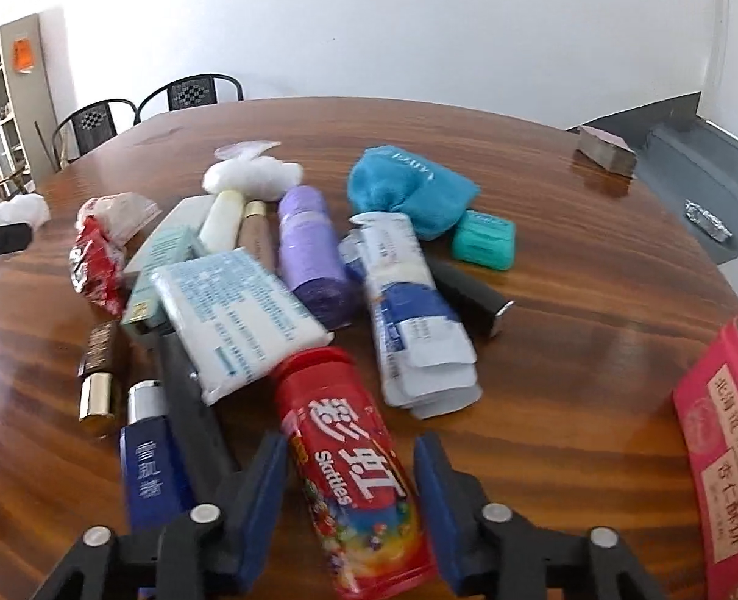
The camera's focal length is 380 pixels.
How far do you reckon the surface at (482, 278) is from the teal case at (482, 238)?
27 millimetres
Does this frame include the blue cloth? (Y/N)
Y
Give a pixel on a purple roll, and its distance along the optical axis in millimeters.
(311, 247), 182 millimetres
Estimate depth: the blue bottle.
100 millimetres
